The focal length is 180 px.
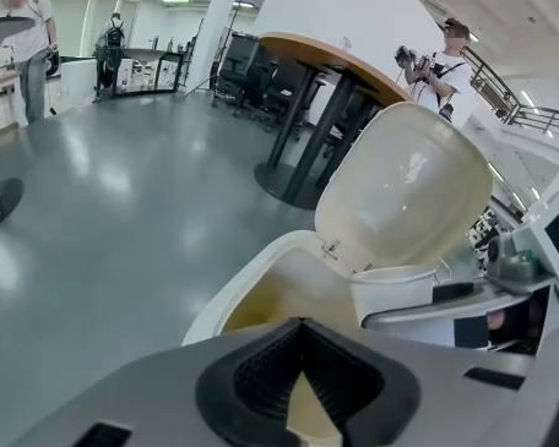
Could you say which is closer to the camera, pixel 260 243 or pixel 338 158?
pixel 260 243

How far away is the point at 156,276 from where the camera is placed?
53.8cm

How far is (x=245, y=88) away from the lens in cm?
197.9

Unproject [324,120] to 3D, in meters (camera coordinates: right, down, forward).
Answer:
(0.200, -0.482, 0.784)

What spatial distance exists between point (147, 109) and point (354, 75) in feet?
6.17

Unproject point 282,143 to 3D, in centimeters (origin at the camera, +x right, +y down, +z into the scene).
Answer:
(1.5, -54.3, 121.0)

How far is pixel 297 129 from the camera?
2467mm

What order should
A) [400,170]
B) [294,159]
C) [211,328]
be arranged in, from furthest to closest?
1. [294,159]
2. [400,170]
3. [211,328]

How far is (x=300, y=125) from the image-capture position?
2.53m

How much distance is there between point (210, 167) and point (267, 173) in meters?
0.37

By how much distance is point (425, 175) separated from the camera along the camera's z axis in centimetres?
18.1

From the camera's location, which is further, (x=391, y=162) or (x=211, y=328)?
(x=391, y=162)

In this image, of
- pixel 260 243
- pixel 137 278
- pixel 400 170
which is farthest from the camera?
pixel 260 243

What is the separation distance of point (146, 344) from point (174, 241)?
36.6cm

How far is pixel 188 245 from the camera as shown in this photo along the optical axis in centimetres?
66.3

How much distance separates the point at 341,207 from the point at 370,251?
0.278 feet

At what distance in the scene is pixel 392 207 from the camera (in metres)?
0.22

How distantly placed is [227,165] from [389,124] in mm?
1103

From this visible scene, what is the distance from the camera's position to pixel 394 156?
19.2 cm

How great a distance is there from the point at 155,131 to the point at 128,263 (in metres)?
1.14

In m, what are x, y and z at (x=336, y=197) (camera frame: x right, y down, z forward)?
(0.078, -0.036, 0.244)

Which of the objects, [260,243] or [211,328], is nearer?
[211,328]

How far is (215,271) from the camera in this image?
0.63 m
